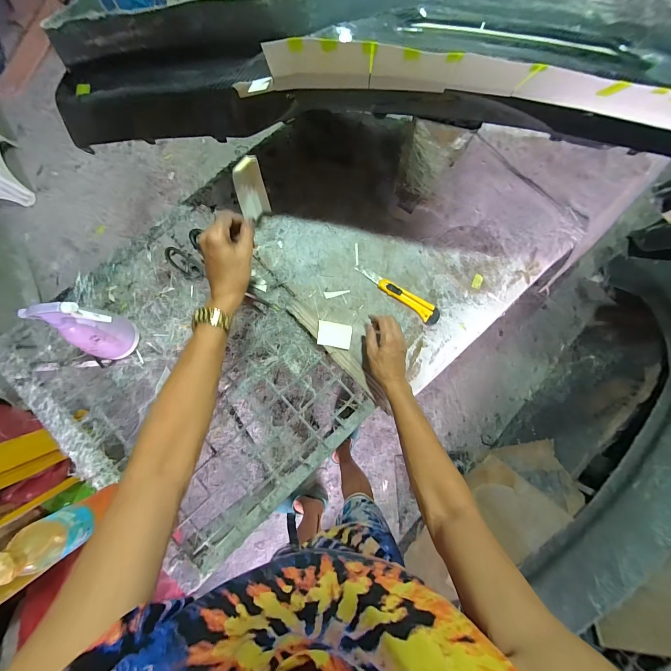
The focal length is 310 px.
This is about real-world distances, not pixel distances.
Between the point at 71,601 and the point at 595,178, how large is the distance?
1078 mm

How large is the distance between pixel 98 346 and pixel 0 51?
6.968 ft

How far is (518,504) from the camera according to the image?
1.089 meters

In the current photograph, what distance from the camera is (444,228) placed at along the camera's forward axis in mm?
711

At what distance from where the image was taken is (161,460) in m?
0.352

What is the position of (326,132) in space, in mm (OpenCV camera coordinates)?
(-21, -473, 731)

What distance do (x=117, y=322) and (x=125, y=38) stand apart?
1.421ft

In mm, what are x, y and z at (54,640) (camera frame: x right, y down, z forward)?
(-185, 201, 208)

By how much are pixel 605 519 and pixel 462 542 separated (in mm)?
787

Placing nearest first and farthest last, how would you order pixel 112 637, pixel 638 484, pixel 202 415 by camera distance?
pixel 112 637
pixel 202 415
pixel 638 484

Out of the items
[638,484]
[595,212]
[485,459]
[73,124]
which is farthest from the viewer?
[485,459]

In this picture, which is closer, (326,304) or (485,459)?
(326,304)

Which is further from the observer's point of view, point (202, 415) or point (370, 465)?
point (370, 465)

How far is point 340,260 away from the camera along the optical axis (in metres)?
0.685

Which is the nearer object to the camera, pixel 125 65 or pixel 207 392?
pixel 207 392

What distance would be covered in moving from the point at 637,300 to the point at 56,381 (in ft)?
5.933

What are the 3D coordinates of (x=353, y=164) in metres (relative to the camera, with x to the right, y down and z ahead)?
(0.042, -0.394, 0.725)

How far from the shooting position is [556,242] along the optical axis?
711 mm

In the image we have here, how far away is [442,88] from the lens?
0.413 m

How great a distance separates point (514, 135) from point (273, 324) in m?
0.721

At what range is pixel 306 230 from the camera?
694 mm

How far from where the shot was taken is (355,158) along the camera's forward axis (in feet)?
2.386

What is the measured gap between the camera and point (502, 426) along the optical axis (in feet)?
4.300
